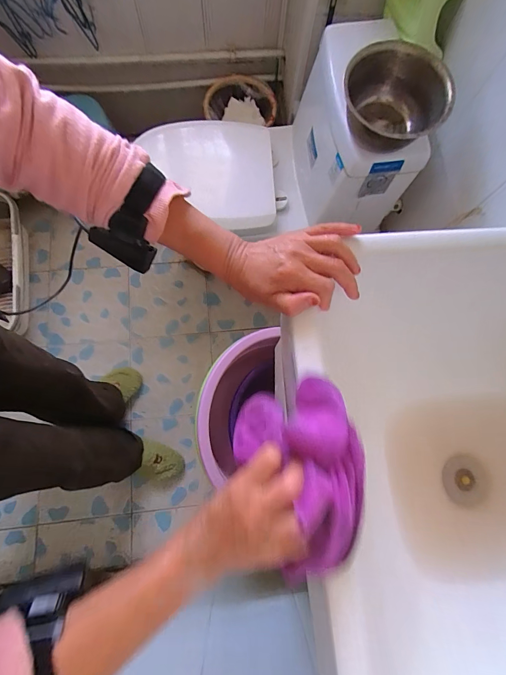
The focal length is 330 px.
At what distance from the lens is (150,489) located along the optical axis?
3.709ft

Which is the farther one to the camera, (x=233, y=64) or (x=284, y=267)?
(x=233, y=64)

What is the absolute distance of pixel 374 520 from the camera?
47.5 cm

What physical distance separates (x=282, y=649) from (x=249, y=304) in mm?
993

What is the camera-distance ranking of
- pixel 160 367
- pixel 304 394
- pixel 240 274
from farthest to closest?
pixel 160 367
pixel 240 274
pixel 304 394

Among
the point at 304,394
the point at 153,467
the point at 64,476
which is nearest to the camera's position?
the point at 304,394

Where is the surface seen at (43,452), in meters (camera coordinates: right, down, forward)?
(-0.403, 0.221, 0.639)

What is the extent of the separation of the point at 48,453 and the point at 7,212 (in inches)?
40.87

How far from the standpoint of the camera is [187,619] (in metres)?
0.76

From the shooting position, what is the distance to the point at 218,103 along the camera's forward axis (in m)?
1.19

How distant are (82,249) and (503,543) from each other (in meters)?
1.45

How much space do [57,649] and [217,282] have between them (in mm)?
1160

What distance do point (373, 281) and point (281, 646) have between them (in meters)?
0.76

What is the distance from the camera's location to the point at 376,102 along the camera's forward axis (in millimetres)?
681

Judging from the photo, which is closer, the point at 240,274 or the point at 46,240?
the point at 240,274

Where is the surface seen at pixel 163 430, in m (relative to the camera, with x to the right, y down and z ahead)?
(-0.312, 0.321, 1.151)

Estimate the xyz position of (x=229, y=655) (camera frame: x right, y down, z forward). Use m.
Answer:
(-0.049, 0.661, 0.688)

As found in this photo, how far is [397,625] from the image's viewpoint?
0.41m

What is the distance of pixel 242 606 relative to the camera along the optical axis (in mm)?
775

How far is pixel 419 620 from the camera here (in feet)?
1.32

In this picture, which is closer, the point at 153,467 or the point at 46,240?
the point at 153,467

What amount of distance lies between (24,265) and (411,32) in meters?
1.34

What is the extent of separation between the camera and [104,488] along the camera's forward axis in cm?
112.4
